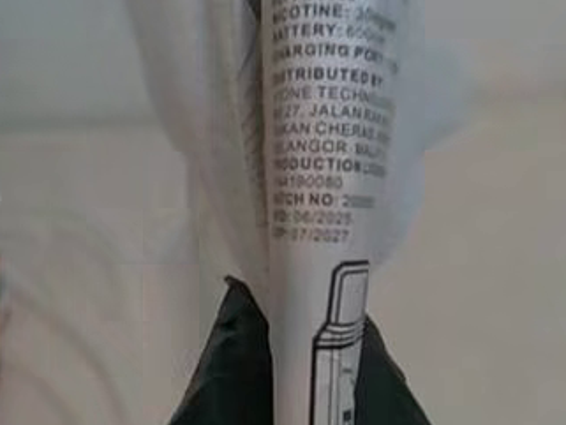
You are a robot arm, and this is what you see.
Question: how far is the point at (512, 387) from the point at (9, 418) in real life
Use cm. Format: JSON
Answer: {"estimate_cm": 42.9}

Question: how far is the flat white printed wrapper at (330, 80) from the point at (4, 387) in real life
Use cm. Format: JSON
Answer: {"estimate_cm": 65.1}

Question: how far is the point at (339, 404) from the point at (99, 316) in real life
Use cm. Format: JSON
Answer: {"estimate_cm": 68.0}

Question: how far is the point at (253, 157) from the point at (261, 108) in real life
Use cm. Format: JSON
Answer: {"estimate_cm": 0.5}

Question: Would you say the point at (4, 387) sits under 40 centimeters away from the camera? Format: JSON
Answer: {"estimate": false}

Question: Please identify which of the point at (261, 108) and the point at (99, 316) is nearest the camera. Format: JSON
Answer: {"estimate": "point at (261, 108)"}

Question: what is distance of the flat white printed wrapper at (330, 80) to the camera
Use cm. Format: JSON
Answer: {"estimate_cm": 6.4}

